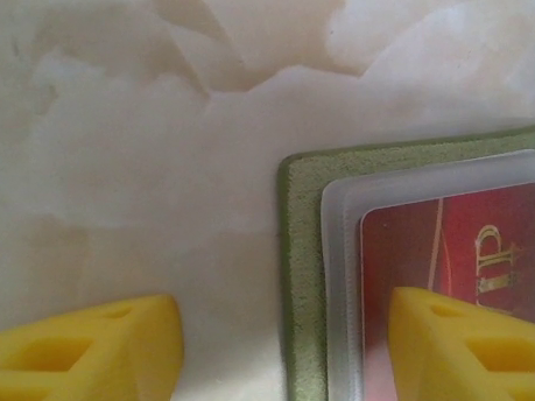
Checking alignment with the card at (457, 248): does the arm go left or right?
right
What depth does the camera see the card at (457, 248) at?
10.9 cm
